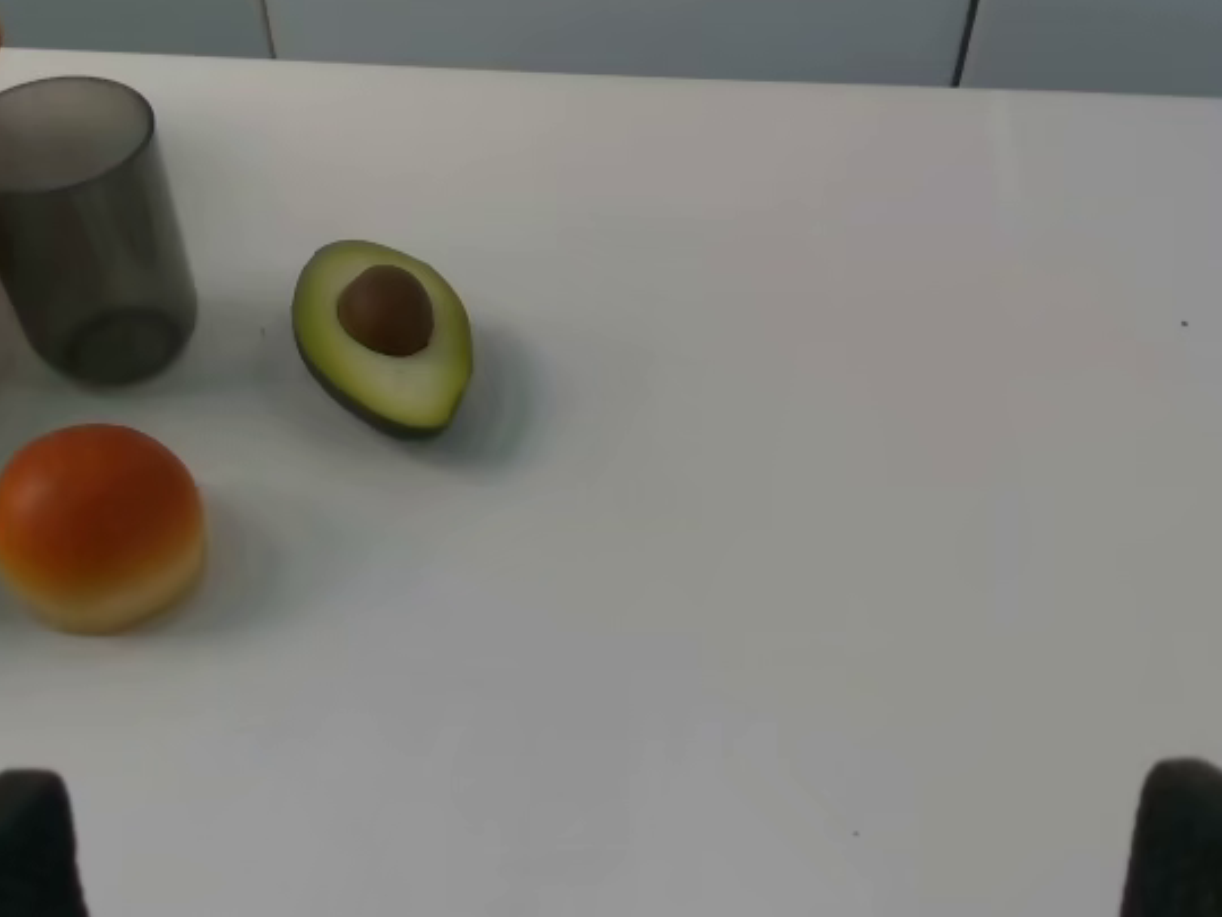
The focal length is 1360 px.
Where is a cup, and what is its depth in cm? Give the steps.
Pixel: (78, 225)
Edges: (37, 80), (112, 383)
Apparent span = √((112 - 37)² + (383 - 80)²) = 312 px
Physical span ≈ 8.7 cm
Distance from the camera = focal length · physical span / apparent span = 1360 · 8.7 / 312 = 37.9 cm
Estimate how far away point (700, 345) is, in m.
0.417
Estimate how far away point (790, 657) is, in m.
0.339
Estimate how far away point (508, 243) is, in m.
0.452
